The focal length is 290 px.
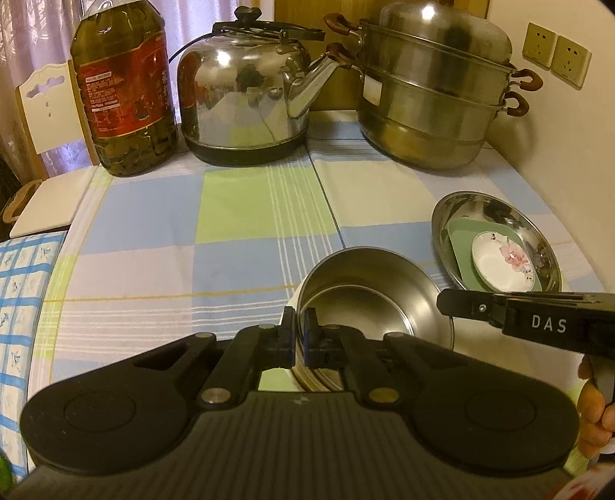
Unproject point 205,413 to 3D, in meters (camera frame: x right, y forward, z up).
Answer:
(-0.021, 0.052, -0.037)

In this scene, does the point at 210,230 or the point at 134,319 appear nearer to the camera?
the point at 134,319

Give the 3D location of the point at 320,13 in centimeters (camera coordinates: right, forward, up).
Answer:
(3.7, 42.0, 44.1)

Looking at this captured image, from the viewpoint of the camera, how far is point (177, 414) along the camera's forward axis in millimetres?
50

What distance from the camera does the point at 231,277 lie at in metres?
0.305

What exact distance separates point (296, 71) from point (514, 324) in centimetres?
40.1

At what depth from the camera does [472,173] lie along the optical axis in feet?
1.527

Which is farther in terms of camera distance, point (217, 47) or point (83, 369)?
point (217, 47)

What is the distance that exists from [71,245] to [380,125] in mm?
513

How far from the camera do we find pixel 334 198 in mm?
394

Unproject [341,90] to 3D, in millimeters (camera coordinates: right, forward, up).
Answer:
(87, 558, 332)

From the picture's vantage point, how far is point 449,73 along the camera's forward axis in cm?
31.6

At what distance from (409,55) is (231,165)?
1.053 feet

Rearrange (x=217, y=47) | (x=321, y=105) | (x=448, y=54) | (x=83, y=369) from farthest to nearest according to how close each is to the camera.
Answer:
1. (x=321, y=105)
2. (x=217, y=47)
3. (x=448, y=54)
4. (x=83, y=369)

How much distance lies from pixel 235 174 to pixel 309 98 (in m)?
0.159

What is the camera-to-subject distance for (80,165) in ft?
4.128

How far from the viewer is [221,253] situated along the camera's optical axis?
0.326m

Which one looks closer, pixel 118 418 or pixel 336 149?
pixel 118 418

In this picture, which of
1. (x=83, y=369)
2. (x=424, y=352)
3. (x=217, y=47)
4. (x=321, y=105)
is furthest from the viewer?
(x=321, y=105)

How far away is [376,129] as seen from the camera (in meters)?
0.447

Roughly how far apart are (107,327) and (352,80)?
0.618m

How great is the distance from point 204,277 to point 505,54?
0.547 metres

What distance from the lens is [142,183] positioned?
40.3cm
